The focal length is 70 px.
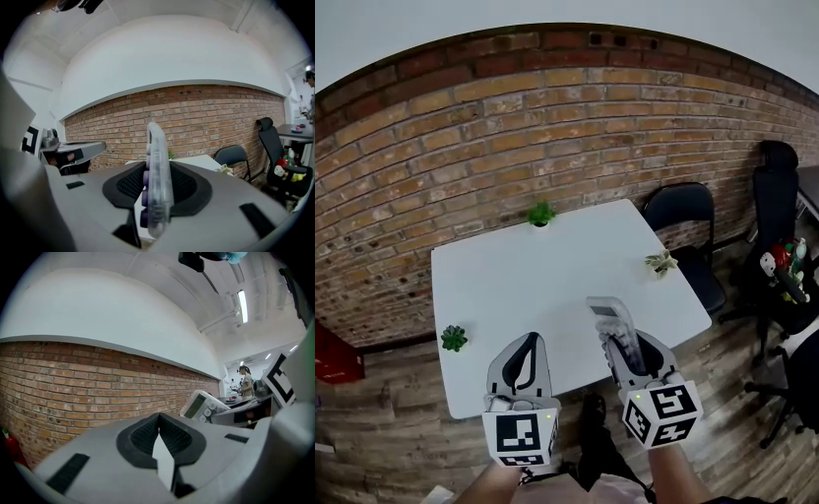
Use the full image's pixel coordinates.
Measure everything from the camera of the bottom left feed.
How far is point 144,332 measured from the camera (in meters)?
0.619

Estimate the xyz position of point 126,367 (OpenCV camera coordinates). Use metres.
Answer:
(-0.266, -0.088, 0.612)

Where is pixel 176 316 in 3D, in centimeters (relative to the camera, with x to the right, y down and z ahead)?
(33.2, -111.0, 109.8)

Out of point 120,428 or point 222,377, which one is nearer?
point 120,428

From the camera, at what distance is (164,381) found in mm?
830

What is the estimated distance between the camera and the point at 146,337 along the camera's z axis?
2.060 feet

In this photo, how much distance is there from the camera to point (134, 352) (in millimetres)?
581

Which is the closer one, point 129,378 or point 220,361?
point 129,378

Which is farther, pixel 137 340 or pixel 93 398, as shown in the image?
pixel 137 340

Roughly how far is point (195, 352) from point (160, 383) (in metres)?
0.902

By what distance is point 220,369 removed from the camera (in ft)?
8.294

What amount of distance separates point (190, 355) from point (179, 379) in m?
0.427

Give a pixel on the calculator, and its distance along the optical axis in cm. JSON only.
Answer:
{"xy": [201, 405], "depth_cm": 15.9}

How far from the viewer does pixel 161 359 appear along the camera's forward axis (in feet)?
2.423

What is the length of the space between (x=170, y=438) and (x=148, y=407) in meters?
0.626

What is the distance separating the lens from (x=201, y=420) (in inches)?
5.89

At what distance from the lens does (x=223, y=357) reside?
8.099 feet

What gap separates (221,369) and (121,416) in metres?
3.578
